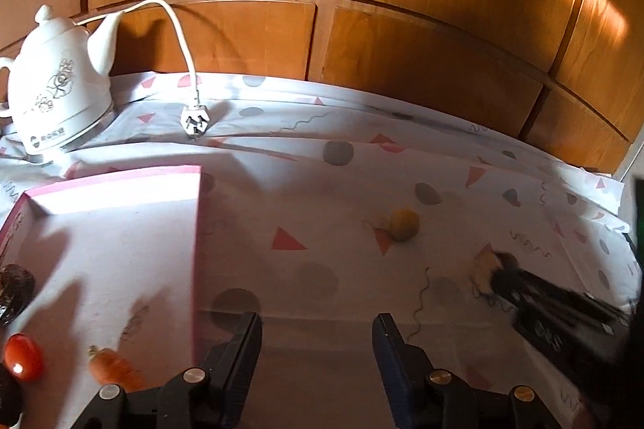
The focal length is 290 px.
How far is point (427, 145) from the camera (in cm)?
34.2
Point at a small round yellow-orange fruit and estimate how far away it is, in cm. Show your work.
Pixel: (404, 222)
Edge pixels: (404, 208), (404, 240)
Size in the image = 240 - 208 = 32 px
Actual size ≈ 2.6 cm
Distance from the camera = focal length · actual size / size in the image = 290 · 2.6 / 32 = 23.6 cm
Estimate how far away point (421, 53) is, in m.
0.335
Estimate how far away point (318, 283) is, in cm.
19.3
